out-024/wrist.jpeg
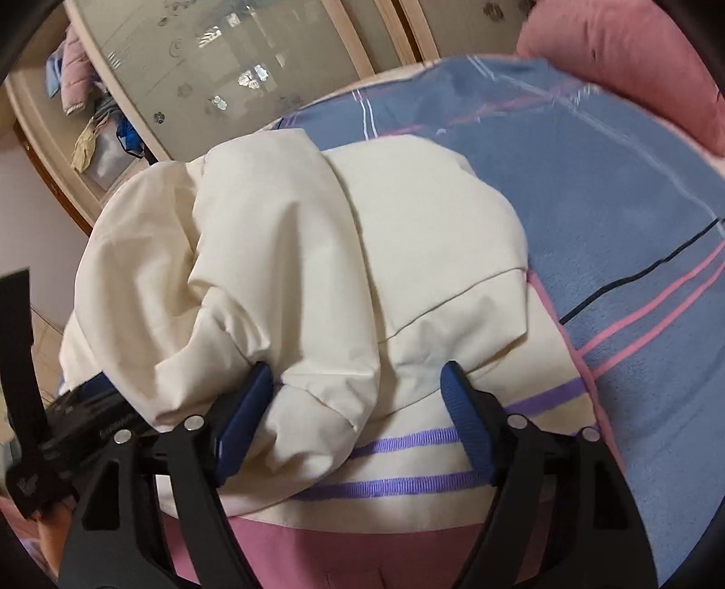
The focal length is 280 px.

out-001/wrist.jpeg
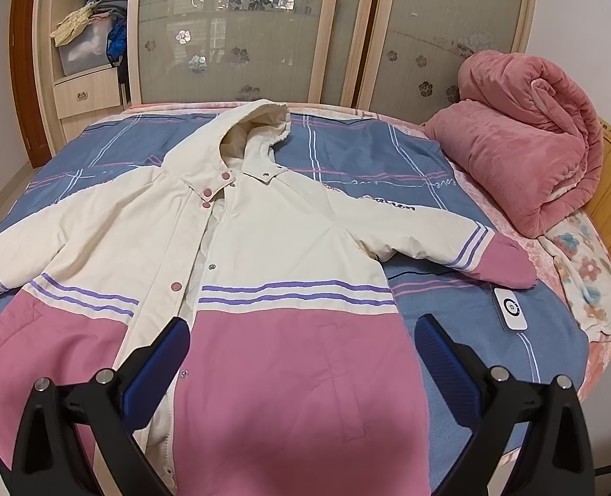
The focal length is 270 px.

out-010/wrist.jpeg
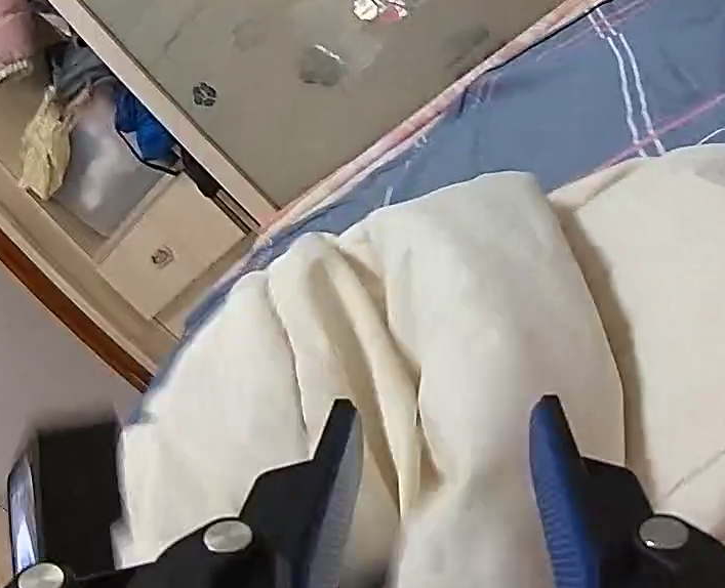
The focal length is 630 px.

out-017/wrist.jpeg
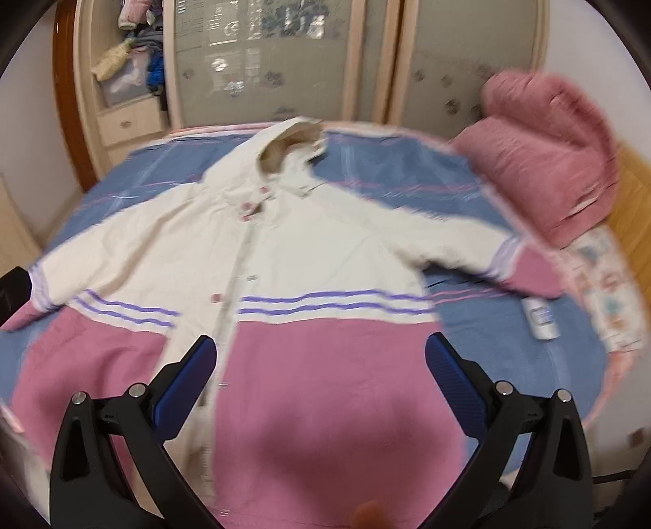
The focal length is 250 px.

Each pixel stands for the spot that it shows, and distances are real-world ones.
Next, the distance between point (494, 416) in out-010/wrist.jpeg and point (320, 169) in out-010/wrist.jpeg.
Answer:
102.9 cm
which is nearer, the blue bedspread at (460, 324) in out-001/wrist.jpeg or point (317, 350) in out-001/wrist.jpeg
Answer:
Looks like point (317, 350) in out-001/wrist.jpeg.
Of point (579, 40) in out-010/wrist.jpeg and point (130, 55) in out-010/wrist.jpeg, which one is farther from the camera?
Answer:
Point (130, 55) in out-010/wrist.jpeg, it's more distant.
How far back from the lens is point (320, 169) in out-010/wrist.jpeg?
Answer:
115.1 cm from the camera.
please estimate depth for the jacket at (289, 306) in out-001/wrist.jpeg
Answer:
Approximately 32.3 cm.
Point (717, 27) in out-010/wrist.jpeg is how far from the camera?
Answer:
43.6 cm.
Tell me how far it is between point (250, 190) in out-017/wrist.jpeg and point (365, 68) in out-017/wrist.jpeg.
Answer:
My estimate is 84.3 cm.
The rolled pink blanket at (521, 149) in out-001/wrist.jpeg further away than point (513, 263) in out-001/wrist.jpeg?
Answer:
Yes.
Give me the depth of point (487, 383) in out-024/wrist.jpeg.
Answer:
The depth is 9.9 cm.
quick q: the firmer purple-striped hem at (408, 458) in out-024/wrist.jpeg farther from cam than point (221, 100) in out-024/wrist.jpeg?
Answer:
No.
